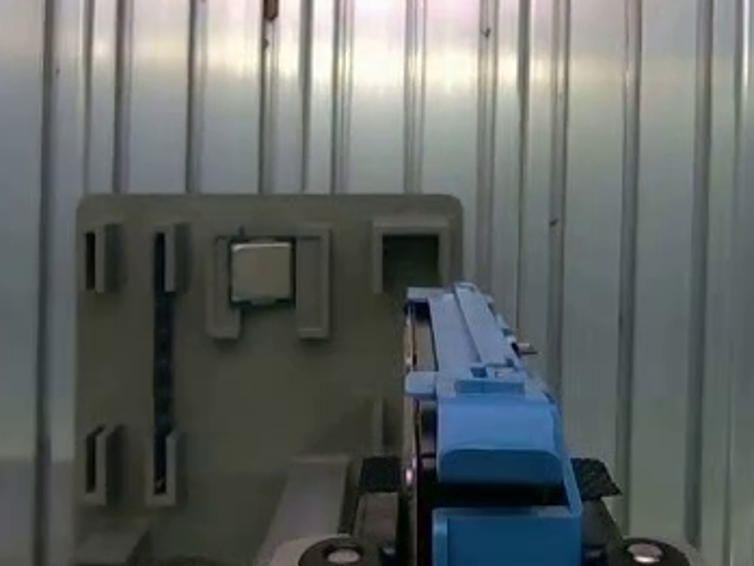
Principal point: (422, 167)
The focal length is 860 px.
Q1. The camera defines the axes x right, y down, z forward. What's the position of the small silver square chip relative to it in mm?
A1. [-86, 53, 451]

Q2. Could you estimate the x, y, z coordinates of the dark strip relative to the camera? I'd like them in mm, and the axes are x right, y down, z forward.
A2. [-137, 109, 451]

